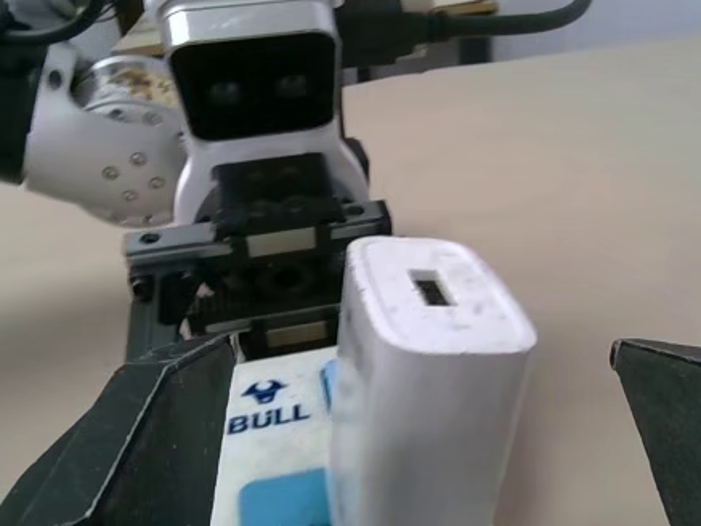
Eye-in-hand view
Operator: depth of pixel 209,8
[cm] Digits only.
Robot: 15.2
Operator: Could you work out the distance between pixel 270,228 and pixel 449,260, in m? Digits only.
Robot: 0.071
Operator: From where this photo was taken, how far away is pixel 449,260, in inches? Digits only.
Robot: 4.3
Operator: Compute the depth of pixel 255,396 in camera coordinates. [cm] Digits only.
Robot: 15.8
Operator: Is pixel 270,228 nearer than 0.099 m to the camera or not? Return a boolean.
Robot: False
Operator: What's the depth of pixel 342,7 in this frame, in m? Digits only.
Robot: 0.169
